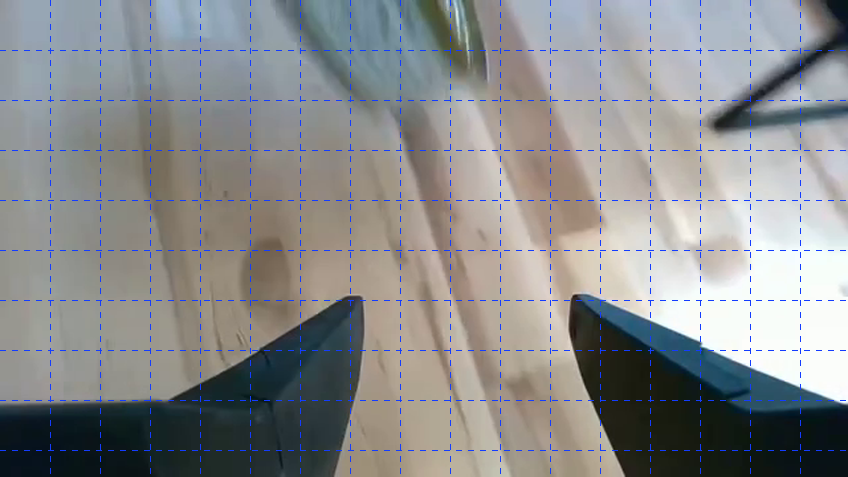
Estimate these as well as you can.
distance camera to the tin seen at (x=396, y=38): 21 centimetres
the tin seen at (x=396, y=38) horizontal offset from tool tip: 3 centimetres left
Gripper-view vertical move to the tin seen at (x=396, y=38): Up
